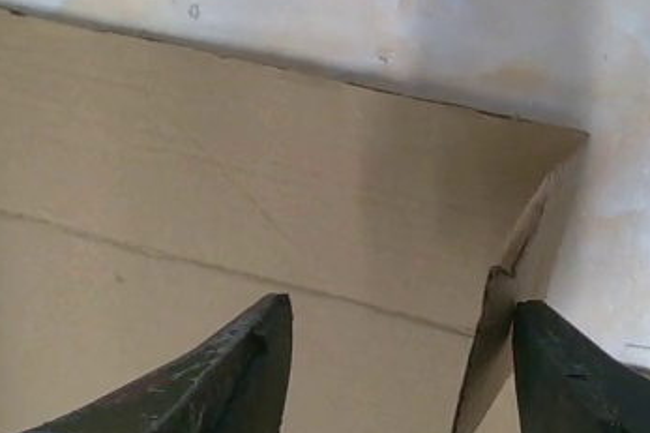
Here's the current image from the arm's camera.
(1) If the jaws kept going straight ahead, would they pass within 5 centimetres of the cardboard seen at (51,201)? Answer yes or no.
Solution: No.
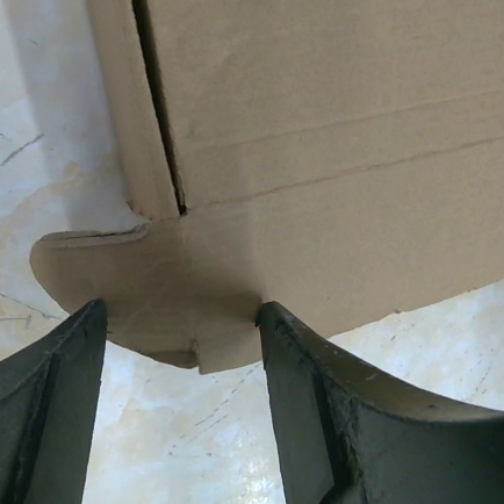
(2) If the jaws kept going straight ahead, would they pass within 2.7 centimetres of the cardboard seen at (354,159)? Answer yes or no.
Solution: No.
